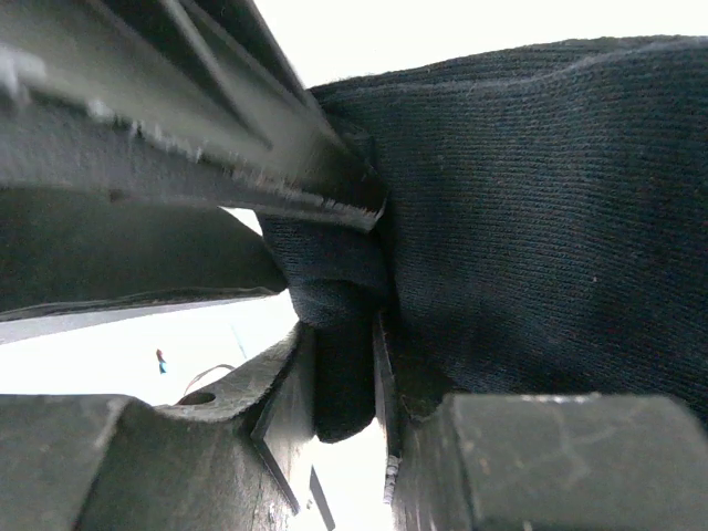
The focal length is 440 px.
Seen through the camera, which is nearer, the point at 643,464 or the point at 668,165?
the point at 643,464

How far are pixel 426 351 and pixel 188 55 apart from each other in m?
0.095

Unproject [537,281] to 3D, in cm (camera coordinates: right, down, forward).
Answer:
(3.6, 0.4, 9.0)

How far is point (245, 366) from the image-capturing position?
0.307 feet

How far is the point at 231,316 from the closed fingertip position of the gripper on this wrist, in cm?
21.5

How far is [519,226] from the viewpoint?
88mm

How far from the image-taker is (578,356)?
9.1cm

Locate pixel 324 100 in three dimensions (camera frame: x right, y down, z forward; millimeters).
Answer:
(-10, -42, 113)

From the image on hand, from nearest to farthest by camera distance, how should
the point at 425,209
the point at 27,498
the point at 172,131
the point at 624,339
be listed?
the point at 27,498, the point at 172,131, the point at 624,339, the point at 425,209

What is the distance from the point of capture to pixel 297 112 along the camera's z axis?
9.2 centimetres

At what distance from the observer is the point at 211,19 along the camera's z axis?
82 mm

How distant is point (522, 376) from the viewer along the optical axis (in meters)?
0.107

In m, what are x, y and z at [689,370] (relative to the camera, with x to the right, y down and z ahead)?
(0.057, 0.019, 0.075)

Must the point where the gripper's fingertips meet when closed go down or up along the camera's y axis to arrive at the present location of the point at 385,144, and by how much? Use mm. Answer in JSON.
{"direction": "up", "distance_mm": 47}

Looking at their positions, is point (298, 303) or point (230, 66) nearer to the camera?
point (230, 66)

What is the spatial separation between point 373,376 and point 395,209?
55 mm

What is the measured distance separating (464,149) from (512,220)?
1.8 centimetres

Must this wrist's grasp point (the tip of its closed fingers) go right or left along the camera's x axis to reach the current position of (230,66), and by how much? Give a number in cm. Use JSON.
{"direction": "left", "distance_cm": 2.0}

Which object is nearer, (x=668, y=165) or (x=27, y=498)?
(x=27, y=498)

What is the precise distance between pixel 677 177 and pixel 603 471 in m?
0.052

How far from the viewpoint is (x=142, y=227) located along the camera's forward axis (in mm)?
104

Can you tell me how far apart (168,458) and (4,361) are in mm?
1134

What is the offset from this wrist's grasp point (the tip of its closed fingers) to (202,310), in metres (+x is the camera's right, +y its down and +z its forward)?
(-0.149, 0.027, 0.268)

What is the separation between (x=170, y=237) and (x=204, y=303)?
0.73 inches

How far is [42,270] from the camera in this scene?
0.276 ft

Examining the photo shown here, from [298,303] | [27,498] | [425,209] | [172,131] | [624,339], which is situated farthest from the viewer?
[298,303]

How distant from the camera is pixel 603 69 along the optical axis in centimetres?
6.4
